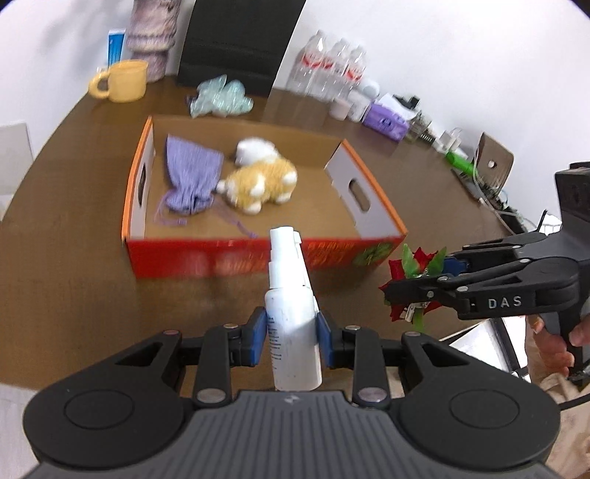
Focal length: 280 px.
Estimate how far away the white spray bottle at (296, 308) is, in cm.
15.1
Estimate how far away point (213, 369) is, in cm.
7.1
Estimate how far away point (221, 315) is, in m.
0.272
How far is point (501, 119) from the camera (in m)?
0.959
